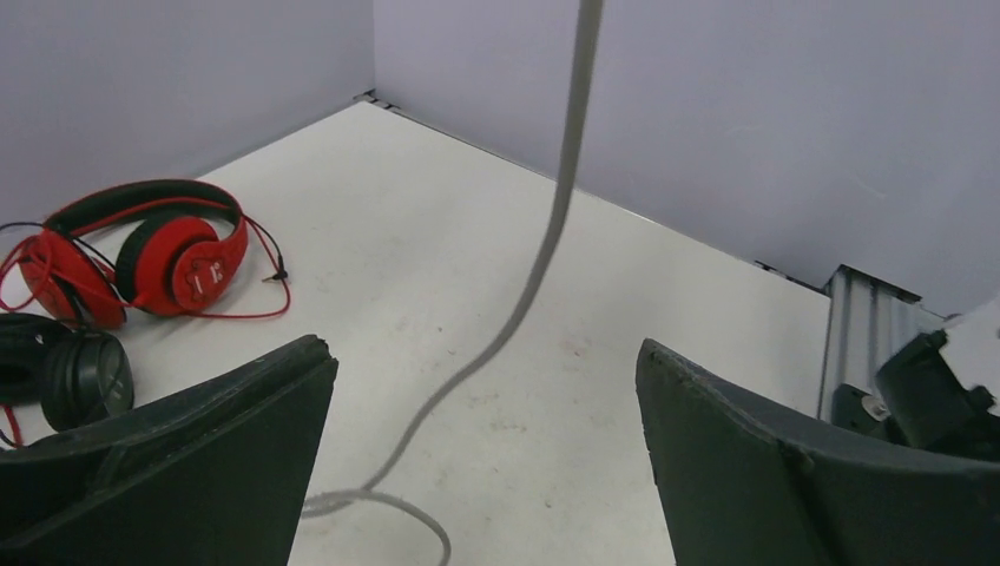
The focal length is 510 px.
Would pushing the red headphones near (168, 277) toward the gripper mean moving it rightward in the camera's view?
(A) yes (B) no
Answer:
A
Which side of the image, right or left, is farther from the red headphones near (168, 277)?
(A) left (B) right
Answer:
B
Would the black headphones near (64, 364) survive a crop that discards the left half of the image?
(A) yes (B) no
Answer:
B
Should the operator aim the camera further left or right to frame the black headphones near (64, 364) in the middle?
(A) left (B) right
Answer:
A
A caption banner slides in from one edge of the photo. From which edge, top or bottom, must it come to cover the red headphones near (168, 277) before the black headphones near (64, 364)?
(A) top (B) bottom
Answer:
A
